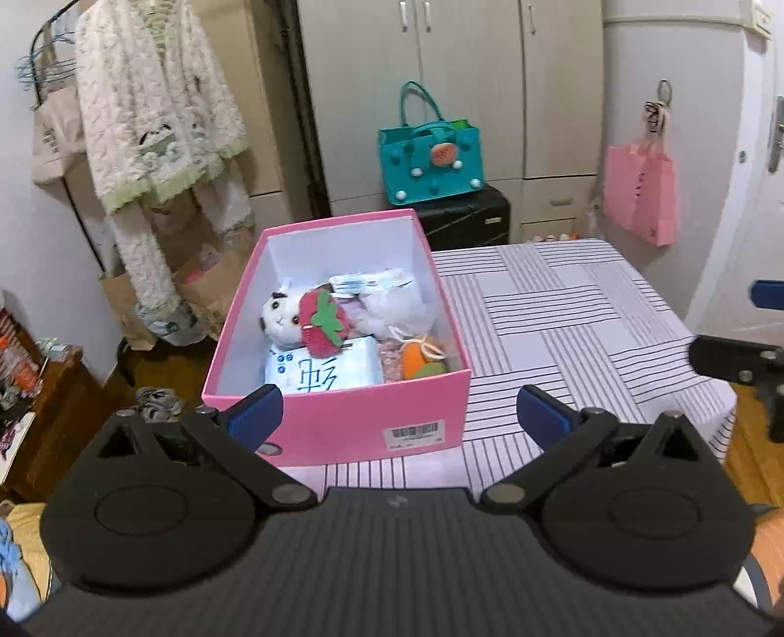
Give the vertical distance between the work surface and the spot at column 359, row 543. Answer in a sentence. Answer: It's 24.5 cm up.
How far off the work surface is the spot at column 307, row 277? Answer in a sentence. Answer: It's 3.0 cm up.
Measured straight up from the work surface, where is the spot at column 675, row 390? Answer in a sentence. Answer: Its height is 0.0 cm.
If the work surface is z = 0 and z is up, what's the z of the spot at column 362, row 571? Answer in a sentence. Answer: Its height is 24.8 cm.
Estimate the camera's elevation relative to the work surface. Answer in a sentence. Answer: It's 30.1 cm up.
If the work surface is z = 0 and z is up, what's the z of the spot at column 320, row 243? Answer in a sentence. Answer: Its height is 8.0 cm.
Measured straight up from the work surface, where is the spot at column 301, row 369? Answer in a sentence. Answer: Its height is 3.3 cm.
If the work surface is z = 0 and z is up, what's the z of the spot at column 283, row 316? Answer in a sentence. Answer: It's 6.6 cm up.
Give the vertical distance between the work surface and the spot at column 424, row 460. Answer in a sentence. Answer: Its height is 0.0 cm.
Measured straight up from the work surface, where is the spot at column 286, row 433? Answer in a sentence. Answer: Its height is 6.2 cm.
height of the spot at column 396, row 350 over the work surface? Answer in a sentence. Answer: Its height is 2.3 cm.
